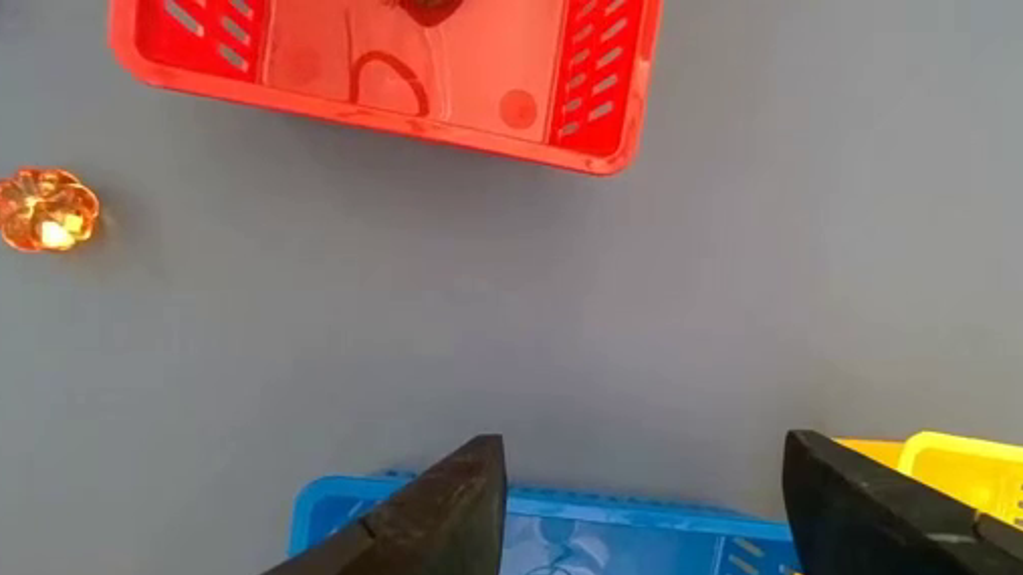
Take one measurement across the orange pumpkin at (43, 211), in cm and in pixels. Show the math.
True span ≈ 2.1 cm
Edges: (43, 170), (43, 249)
Apparent span = 249 - 170 = 79 px
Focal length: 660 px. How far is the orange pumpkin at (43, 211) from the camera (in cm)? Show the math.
Depth = focal length × true span / apparent span = 660 × 2.1 / 79 = 17.5 cm
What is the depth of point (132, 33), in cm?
13.1
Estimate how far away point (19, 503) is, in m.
0.18
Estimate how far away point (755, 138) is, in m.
0.23
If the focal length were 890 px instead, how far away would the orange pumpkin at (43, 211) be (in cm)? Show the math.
Depth = focal length × true span / apparent span = 890 × 2.1 / 79 = 23.7 cm
